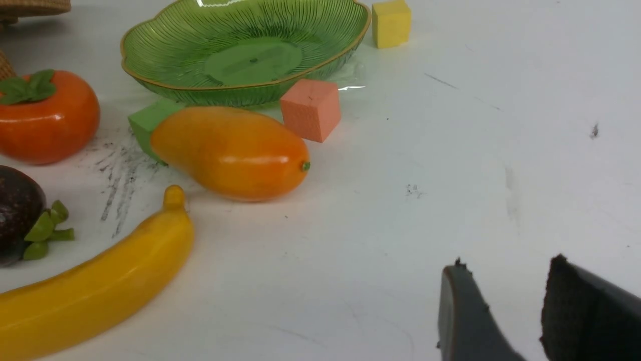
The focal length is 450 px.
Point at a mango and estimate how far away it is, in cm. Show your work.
Position in the image: (230, 154)
Endpoints: (214, 192), (246, 110)
Span in pixels = √((246 − 214)² + (192 − 110)²) = 88 px
Actual span ≈ 6.1 cm
Distance from the camera = focal length × actual span ÷ span in pixels = 450 × 6.1 ÷ 88 = 31.2 cm
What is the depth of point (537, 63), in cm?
43.0
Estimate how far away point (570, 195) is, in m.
0.303
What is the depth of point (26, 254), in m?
0.293
